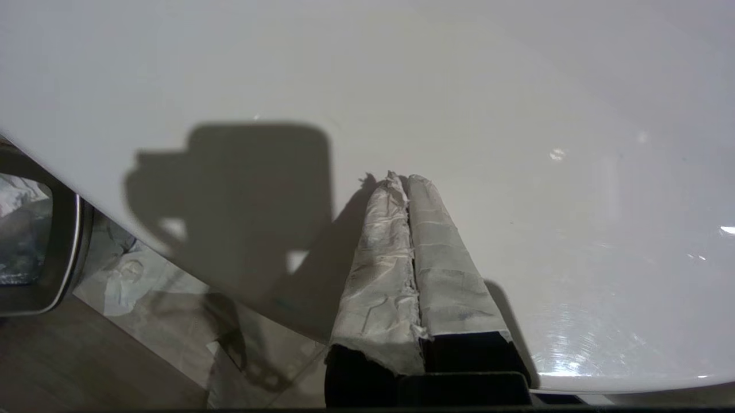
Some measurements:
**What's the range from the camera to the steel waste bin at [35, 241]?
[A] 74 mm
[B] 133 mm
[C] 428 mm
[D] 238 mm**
[C]

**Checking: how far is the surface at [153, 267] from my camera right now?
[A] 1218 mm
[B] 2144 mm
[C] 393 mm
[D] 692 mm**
[D]

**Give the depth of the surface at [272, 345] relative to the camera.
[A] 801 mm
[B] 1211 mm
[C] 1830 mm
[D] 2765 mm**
[A]

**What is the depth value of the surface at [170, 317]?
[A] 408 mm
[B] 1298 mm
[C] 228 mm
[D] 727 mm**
[D]

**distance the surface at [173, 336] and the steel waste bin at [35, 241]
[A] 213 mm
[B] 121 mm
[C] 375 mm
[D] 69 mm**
[C]

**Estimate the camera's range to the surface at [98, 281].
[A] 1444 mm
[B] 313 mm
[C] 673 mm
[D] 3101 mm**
[C]

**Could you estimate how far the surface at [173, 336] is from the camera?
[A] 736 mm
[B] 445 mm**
[A]

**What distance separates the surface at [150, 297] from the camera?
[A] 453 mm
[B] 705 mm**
[B]

